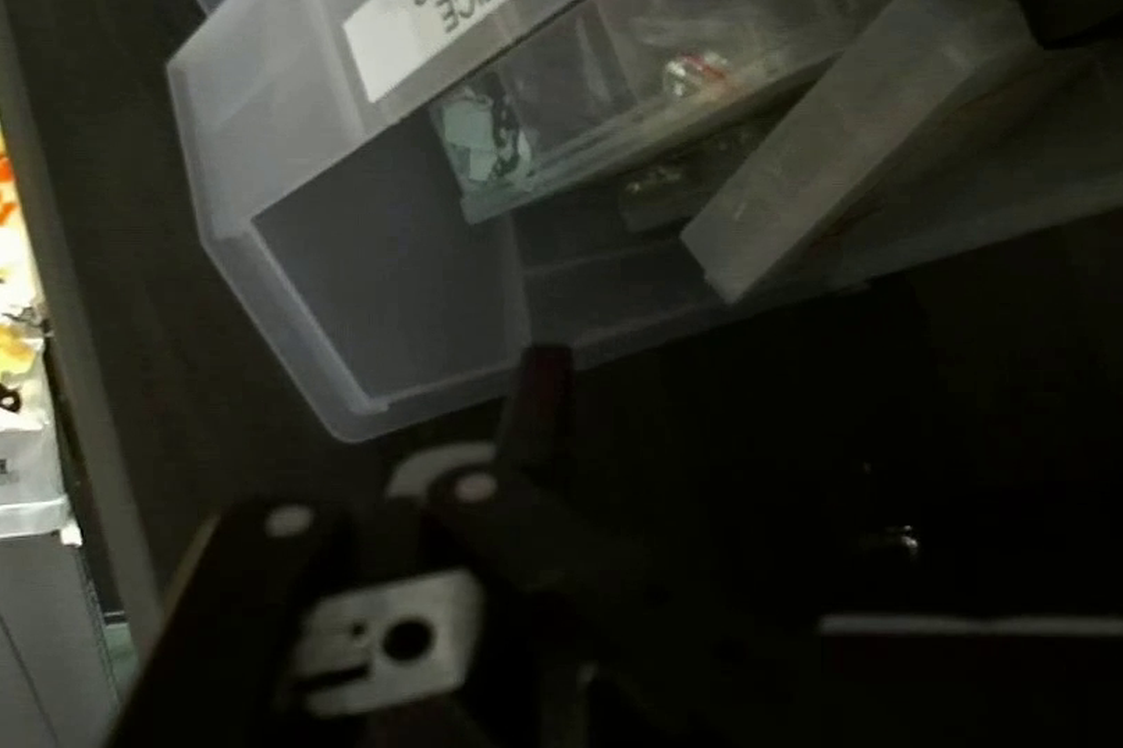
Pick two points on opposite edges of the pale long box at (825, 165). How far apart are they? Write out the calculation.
Actual size ≈ 9.9 cm
Endpoints: (701, 267), (1018, 7)
Size in pixels = √((1018 - 701)² + (267 - 7)²) = 410 px
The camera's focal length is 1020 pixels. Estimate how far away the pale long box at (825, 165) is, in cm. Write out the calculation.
Depth = focal length · actual size / size in pixels = 1020 · 9.9 / 410 = 24.6 cm
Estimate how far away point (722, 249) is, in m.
0.264
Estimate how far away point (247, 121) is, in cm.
24.7
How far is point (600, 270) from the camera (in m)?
0.346
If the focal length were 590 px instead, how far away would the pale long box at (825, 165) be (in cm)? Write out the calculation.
Depth = focal length · actual size / size in pixels = 590 · 9.9 / 410 = 14.2 cm
